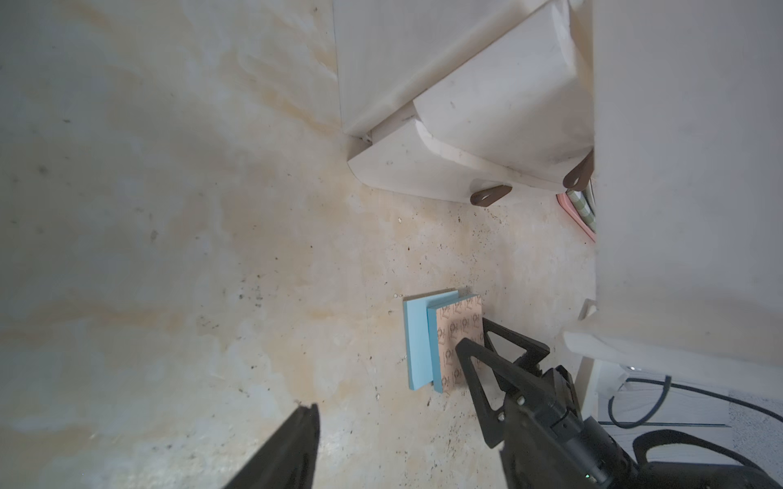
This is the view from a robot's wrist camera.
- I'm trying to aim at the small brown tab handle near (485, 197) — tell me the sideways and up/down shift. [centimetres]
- 8.1 cm right / 1.8 cm up
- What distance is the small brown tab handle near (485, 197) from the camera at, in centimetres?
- 26.3 cm
